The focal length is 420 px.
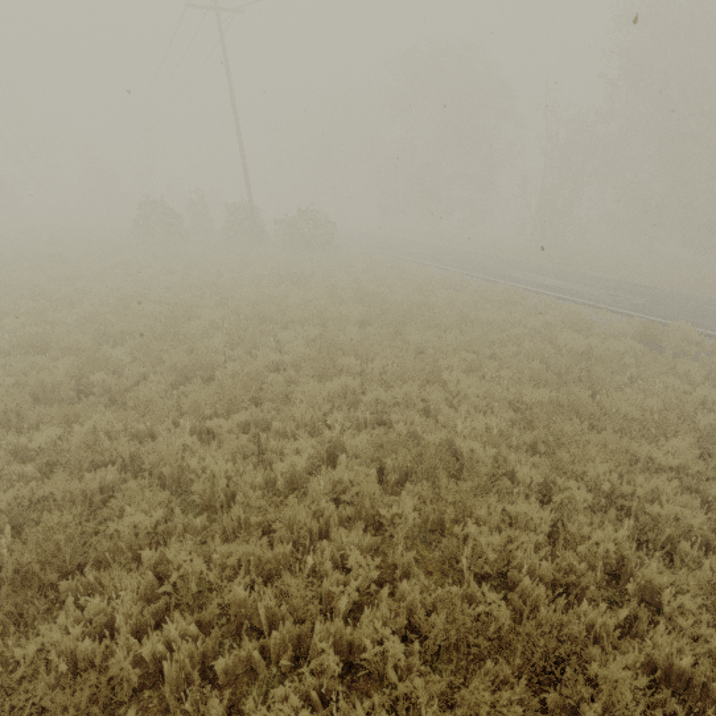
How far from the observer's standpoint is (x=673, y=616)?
3.97 meters

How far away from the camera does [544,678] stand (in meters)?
3.30

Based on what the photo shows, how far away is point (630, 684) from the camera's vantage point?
348 cm

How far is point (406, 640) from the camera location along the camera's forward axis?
389cm

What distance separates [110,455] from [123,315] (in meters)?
6.42

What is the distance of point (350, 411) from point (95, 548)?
389cm

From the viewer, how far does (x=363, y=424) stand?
7015 millimetres

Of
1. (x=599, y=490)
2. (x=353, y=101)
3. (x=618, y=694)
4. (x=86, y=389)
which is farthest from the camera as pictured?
(x=353, y=101)

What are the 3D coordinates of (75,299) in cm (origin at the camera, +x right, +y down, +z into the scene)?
(-854, -180, 1279)

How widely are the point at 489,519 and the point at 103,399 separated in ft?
20.4

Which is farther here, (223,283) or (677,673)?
(223,283)

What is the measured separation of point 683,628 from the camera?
371 centimetres

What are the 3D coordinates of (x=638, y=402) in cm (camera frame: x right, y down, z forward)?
(528, 82, 796)

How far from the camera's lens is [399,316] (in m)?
11.8

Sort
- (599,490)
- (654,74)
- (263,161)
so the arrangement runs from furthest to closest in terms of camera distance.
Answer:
(263,161), (654,74), (599,490)

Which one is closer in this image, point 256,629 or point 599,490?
point 256,629

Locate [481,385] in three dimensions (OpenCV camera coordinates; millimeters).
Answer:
(2297, 492, 7866)

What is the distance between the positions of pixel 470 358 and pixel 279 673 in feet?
22.4

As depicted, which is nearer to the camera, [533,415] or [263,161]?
[533,415]

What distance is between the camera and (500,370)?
892cm

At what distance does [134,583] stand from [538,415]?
5.70 metres

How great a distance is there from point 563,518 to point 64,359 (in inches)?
350
